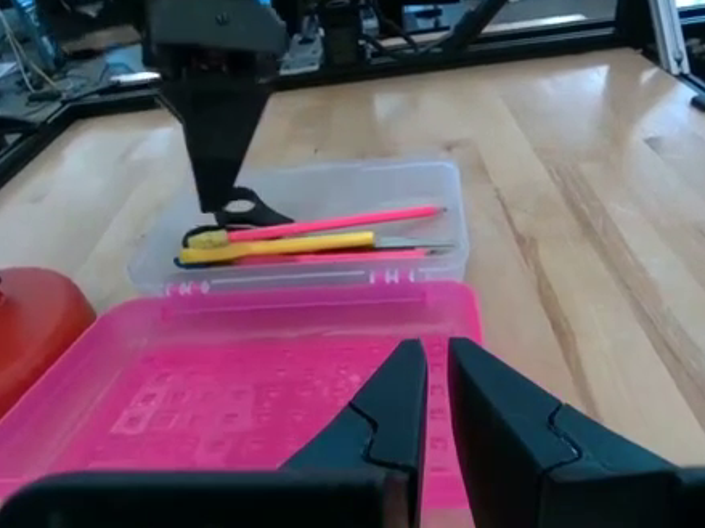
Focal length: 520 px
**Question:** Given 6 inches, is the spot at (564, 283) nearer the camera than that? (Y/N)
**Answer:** N.

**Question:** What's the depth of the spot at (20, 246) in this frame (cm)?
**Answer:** 45.1 centimetres.

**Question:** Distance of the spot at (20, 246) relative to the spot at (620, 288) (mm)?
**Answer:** 466 millimetres.

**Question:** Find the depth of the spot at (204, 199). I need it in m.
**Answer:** 0.295 metres.

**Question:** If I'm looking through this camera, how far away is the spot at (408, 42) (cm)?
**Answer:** 66.3 centimetres.

